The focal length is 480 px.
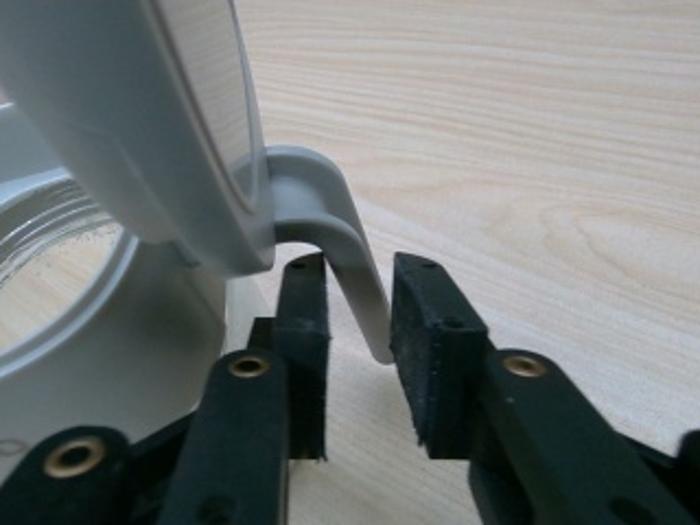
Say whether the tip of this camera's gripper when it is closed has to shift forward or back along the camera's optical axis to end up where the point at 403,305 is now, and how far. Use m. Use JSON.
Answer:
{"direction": "back", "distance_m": 0.018}

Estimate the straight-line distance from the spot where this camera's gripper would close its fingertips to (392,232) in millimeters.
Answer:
90

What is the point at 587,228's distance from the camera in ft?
0.608

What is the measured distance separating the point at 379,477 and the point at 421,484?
0.040 feet

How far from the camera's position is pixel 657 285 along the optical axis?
0.548ft

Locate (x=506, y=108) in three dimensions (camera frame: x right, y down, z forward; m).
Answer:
(0.075, -0.074, 0.234)

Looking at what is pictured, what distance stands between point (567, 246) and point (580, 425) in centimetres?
13.5

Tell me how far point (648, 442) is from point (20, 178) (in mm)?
175

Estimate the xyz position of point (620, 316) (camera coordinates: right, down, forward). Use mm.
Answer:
(89, 18, 163)

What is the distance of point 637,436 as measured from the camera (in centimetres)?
14.0

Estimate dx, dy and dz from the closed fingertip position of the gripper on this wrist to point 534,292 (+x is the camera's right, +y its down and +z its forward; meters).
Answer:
(0.064, 0.004, 0.060)

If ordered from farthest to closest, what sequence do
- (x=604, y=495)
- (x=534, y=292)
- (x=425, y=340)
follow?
(x=534, y=292)
(x=425, y=340)
(x=604, y=495)

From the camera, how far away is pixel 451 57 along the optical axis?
0.878 feet

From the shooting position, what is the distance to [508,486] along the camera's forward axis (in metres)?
0.068

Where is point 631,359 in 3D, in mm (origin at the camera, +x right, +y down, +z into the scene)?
(87, 30, 154)

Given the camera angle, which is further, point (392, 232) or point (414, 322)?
point (392, 232)

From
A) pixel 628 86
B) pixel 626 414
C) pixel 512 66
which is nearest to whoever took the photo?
pixel 626 414

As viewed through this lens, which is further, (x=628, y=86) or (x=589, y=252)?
(x=628, y=86)

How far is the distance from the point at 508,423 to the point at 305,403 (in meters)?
0.031

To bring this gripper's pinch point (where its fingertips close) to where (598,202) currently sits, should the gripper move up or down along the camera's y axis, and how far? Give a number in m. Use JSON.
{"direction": "up", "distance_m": 0.030}

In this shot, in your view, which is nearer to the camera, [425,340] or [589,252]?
[425,340]

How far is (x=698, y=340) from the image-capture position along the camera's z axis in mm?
154

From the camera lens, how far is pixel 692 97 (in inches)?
8.55

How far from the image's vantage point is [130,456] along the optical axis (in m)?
0.058

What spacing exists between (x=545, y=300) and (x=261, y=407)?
0.444 feet

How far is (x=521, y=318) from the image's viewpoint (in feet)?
0.550

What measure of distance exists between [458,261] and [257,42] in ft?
0.740
